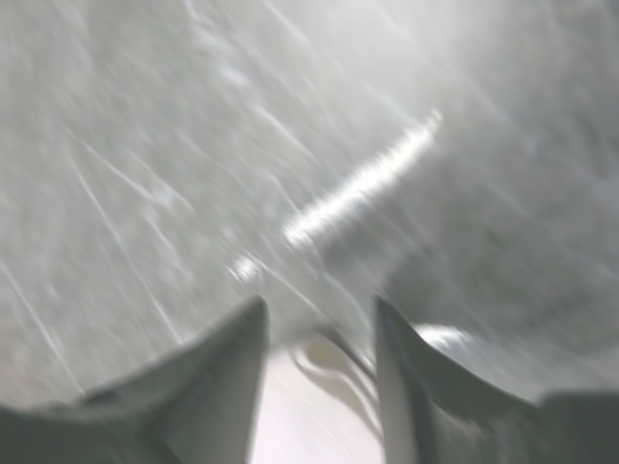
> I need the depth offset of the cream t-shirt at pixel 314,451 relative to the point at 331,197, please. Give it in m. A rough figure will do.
about 0.05 meters
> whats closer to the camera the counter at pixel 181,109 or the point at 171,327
the counter at pixel 181,109
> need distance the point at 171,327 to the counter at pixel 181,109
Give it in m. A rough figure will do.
about 0.10 meters
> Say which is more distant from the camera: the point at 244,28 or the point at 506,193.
the point at 244,28
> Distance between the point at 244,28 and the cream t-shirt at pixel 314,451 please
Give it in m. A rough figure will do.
about 0.16 meters
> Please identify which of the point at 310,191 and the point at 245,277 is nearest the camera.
the point at 310,191
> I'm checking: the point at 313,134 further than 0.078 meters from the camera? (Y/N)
Y
